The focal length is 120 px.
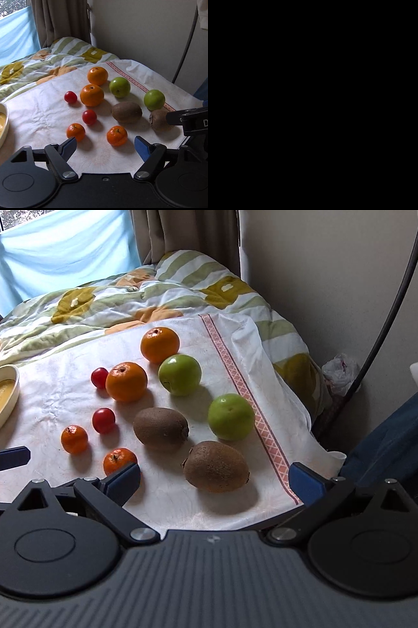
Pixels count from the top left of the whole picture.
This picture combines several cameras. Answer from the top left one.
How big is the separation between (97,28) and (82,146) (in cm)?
134.6

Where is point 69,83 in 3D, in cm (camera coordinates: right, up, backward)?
(-10.9, 6.4, -38.2)

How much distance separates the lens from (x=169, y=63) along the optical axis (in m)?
0.742

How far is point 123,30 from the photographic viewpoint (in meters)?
0.949

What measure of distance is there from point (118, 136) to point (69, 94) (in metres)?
0.168

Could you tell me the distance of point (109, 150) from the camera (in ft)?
0.740

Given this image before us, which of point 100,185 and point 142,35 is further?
point 142,35

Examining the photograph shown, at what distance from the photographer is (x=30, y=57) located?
1.046 meters

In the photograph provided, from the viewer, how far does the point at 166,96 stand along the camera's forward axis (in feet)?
1.041

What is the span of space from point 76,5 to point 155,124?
1.489m

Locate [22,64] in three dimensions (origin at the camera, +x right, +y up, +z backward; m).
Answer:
(-0.640, 0.322, -0.796)

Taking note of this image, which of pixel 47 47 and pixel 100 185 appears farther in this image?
pixel 47 47

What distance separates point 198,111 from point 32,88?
1.451 ft

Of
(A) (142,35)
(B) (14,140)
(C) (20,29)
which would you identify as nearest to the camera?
(B) (14,140)

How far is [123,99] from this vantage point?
329mm

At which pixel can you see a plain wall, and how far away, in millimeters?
(141, 27), 789 millimeters

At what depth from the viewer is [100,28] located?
1.181 m

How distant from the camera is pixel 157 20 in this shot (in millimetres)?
648
